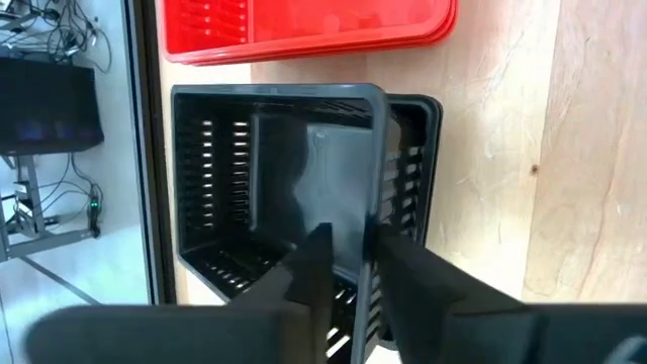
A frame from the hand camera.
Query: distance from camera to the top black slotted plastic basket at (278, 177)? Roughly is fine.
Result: approximately 9 inches
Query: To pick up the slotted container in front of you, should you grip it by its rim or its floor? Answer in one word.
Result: Rim
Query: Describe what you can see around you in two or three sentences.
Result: I'm looking down at a wooden surface holding dark slotted baskets, with my gripper fingers over the edge of one of them. Part of a red container is at the top of the view. Off to the left, beyond a dark edge, there is a pale floor with cables and some dark equipment.
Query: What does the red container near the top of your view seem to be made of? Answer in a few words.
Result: Hard, shiny plastic
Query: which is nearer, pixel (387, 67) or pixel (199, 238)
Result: pixel (387, 67)
